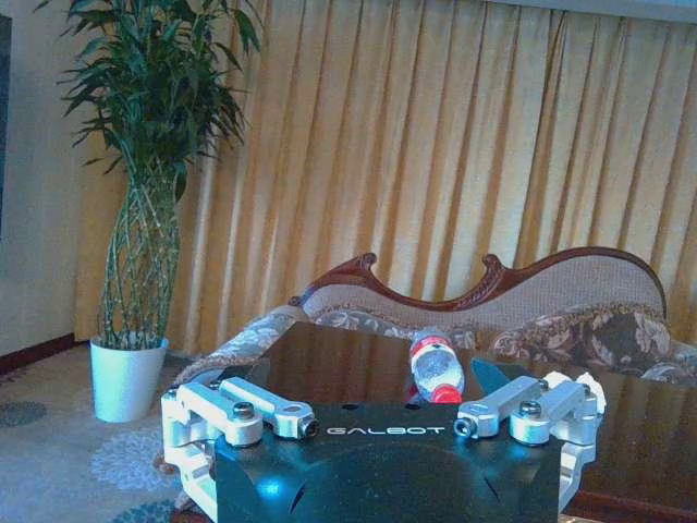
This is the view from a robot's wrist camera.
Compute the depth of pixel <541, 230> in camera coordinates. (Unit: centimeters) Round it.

250 cm.

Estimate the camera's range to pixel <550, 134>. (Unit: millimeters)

2445 mm.

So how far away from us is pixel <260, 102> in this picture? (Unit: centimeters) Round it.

252 cm.

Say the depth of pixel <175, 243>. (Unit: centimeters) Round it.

204 cm.

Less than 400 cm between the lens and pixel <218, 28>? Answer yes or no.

Yes.

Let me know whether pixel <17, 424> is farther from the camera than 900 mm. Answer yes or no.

Yes.

